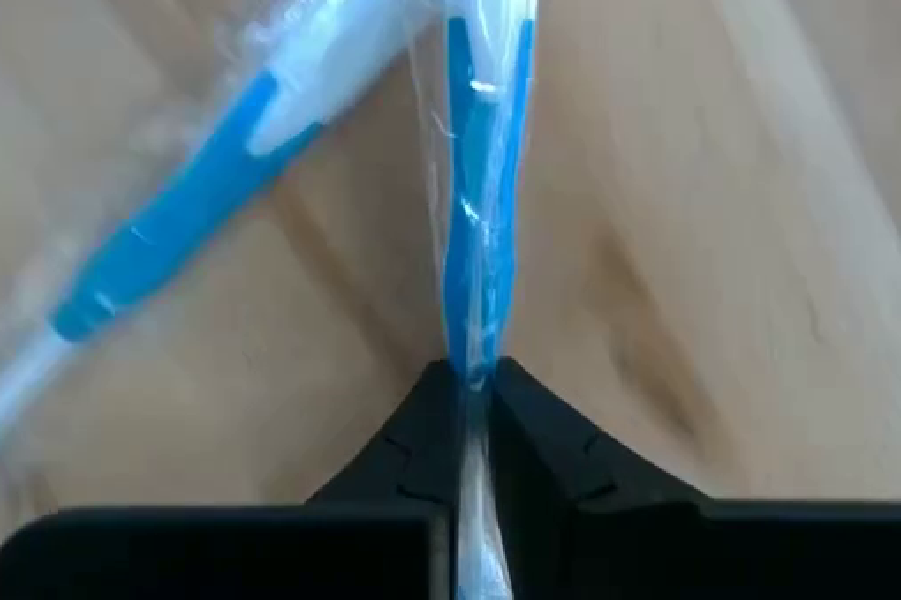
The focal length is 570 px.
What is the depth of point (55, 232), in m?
0.103
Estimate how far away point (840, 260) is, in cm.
10.6
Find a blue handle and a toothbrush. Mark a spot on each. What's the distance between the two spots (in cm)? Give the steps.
Blue handle: pixel (151, 247), depth ≈ 10.2 cm
Toothbrush: pixel (343, 43), depth ≈ 9.3 cm
Gap in the image plane ≈ 4.8 cm
Depth gap = 10.2 − 9.3 = 0.9 cm
Straight-line distance = √(gap in the image plane² + depth gap²) = √(4.8² + 0.9²) = 4.9 cm
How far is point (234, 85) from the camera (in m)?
0.096
